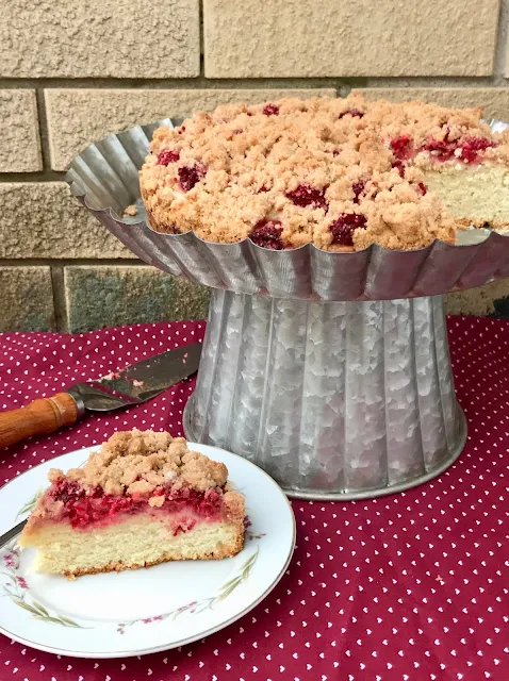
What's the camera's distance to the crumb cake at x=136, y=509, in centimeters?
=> ~61.8 centimeters
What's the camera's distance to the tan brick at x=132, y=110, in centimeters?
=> ~91.5 centimeters
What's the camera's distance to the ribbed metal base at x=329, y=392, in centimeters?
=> ~68.7 centimeters
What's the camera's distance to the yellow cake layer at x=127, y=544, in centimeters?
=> ~62.2 centimeters
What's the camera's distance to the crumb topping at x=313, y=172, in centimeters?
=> ~64.5 centimeters
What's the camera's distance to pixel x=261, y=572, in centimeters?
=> ~60.2 centimeters
